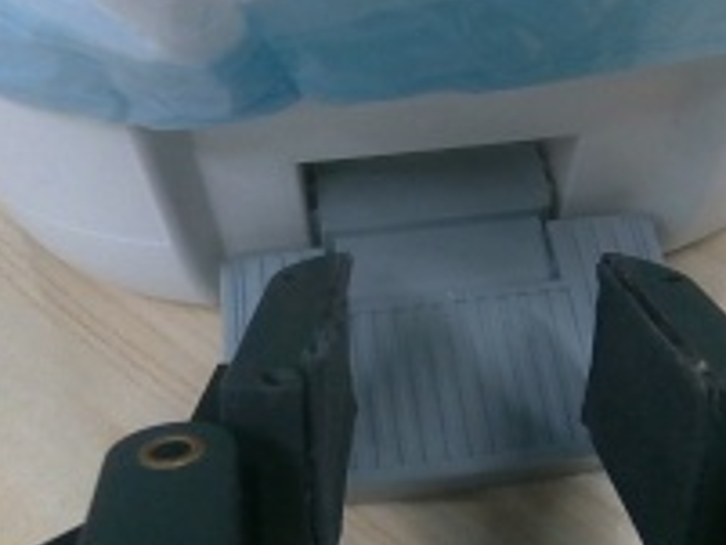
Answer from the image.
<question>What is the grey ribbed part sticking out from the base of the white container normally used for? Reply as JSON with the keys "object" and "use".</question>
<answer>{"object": "pedal", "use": "pressed with a foot to open the lid"}</answer>
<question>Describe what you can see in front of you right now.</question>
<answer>A white, rounded container with a grey ribbed pedal at its base stands on a pale wood-look surface. Some bluish plastic-like material hangs over the upper part of the container. Two dark gripper fingers are in the foreground, on either side of the pedal.</answer>
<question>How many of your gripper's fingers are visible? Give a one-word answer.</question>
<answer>Two</answer>
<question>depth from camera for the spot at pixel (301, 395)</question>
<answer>6.8cm.</answer>
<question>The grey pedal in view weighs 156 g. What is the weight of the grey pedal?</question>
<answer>156 g</answer>
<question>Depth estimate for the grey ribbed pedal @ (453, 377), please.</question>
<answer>10.0cm.</answer>
